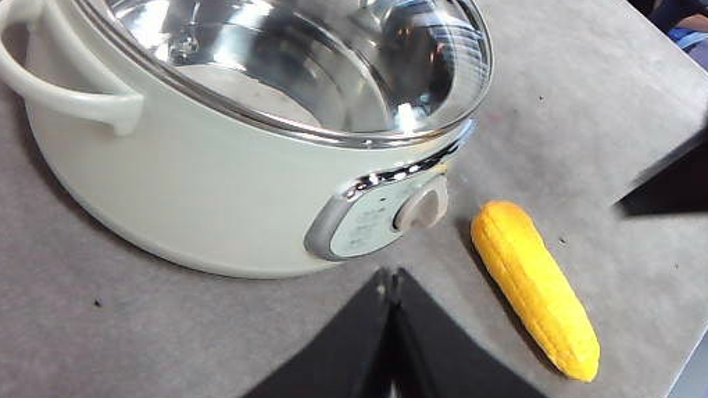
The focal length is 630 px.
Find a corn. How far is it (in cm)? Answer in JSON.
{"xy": [508, 241], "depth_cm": 44.7}
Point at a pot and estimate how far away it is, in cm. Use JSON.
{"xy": [251, 79], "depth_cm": 45.4}
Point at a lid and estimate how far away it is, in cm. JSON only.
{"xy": [251, 29], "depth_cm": 43.4}
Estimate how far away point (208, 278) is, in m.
0.360
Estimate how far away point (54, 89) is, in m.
0.246
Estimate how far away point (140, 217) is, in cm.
30.8
